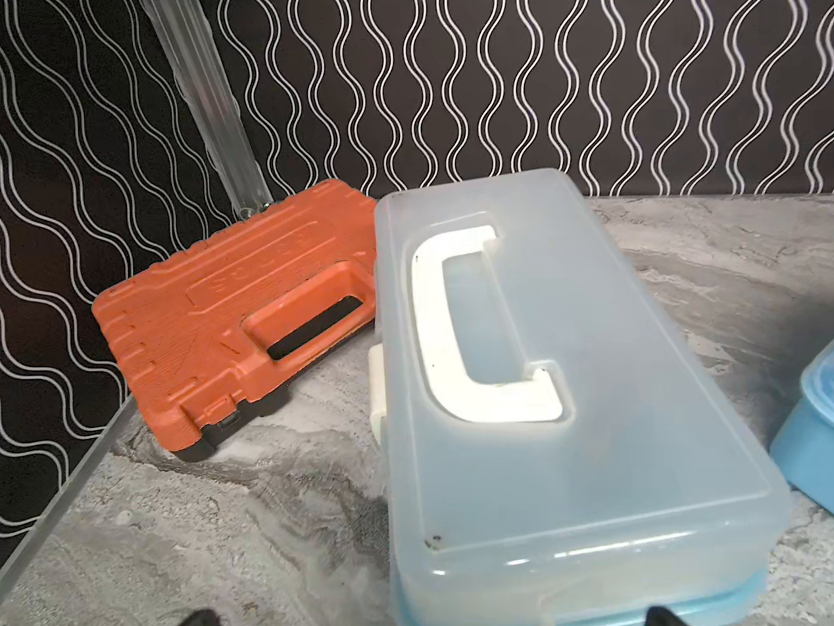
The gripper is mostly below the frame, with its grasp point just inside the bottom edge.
Operator: right shift needed to reach the white handle at pixel column 519, row 401?
[A] No
[B] Yes
Robot: B
Operator: How far forward must the end effector still travel before its fingertips draw even with the white handle at pixel column 519, row 401?
[A] 9.9 cm
[B] 17.4 cm
Robot: A
